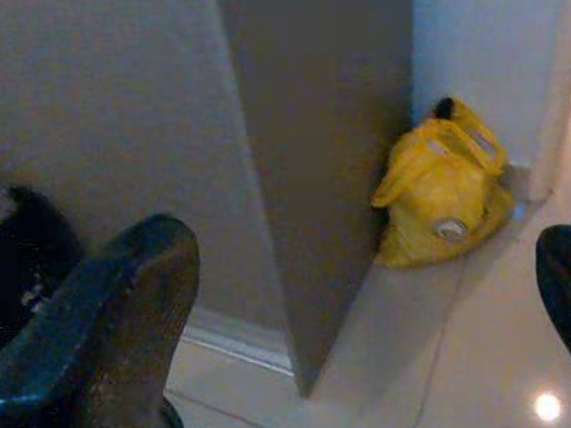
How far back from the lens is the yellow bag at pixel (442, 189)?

34.9 inches.

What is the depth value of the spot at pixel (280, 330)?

34.5 inches.

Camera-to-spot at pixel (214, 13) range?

19.6 inches.

